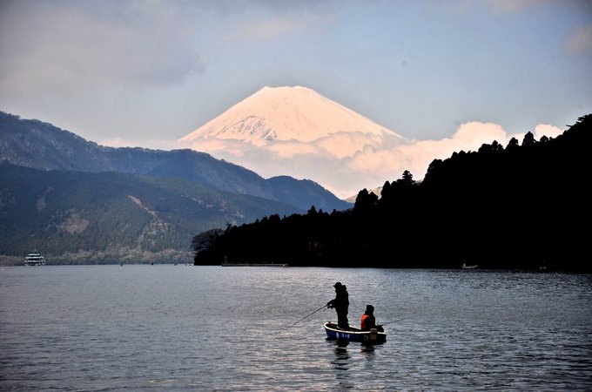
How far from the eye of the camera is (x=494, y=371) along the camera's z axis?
167 ft

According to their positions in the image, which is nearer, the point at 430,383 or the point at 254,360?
the point at 430,383

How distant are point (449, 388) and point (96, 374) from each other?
2265cm

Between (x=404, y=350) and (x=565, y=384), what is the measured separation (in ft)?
54.0

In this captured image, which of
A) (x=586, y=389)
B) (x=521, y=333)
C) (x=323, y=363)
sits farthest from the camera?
(x=521, y=333)

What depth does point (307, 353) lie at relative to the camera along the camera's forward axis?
60.2 meters

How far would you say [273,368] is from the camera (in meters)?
52.8

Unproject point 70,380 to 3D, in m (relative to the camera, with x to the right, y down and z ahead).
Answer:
(-14.03, 11.48, 49.53)

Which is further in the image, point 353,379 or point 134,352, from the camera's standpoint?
point 134,352

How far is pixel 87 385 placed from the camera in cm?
4759

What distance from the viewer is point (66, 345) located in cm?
6606

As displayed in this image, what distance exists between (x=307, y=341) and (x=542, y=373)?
23.0 metres

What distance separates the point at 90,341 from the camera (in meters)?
69.2

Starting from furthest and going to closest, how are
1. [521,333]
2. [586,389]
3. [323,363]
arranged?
[521,333]
[323,363]
[586,389]

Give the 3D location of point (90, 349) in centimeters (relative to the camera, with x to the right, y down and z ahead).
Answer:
(-1637, 1222, 6316)

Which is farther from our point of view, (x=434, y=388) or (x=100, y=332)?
(x=100, y=332)

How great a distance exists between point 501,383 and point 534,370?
17.4ft

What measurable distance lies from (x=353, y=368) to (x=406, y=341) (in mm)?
14355

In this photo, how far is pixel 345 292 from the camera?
214ft

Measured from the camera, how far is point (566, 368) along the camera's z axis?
51594mm

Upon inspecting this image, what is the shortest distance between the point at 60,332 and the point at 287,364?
31183 millimetres

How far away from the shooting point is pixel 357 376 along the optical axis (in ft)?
164

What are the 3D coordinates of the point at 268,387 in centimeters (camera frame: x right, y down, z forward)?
(-160, 1113, 4625)
